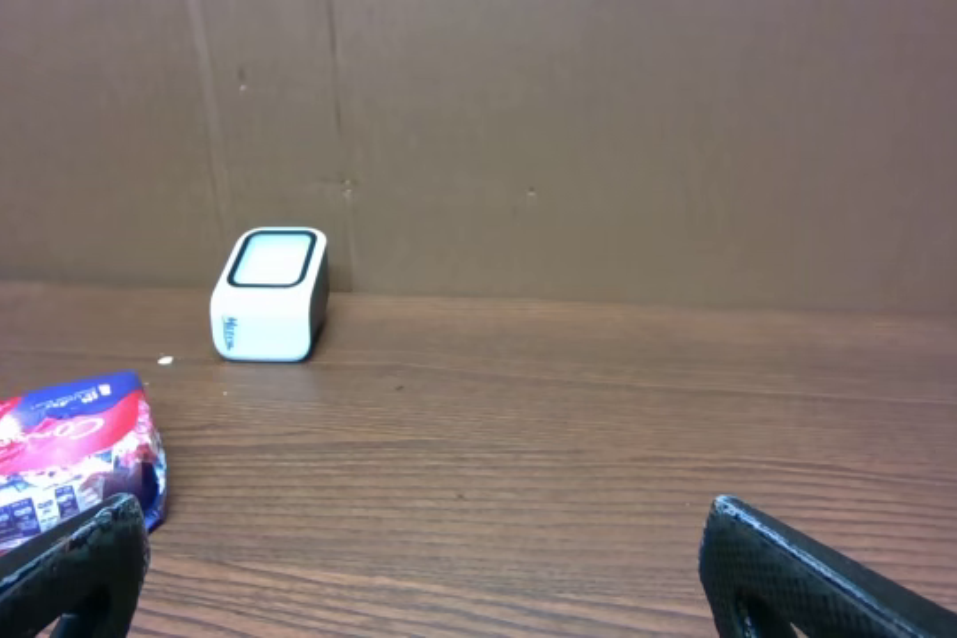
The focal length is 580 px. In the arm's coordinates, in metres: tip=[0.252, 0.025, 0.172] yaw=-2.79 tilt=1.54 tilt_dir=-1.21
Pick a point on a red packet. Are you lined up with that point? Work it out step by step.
Red packet: pixel (27, 468)
Spot straight below the gripper: below the image
Gap right in the image ≈ -0.212 m
Gap up in the image ≈ 0.163 m
Image right, in the arm's axes = (cos(yaw), sin(yaw)) = (cos(-2.79), sin(-2.79)) = (-0.939, -0.344)
Image up, in the arm's axes = (-sin(yaw), cos(yaw)) = (0.344, -0.939)
Move = gap right × image right + gap up × image up = -0.212 × (-0.939, -0.344) + 0.163 × (0.344, -0.939) = (0.255, -0.080) m
Target = tip + move = (0.252, 0.025) + (0.255, -0.080) = (0.507, -0.055) m
Distance to move = √(0.255² + (-0.080)²) = 0.267 m
Lined up (within 0.02 m)? 0.267 ≥ 0.02, so no
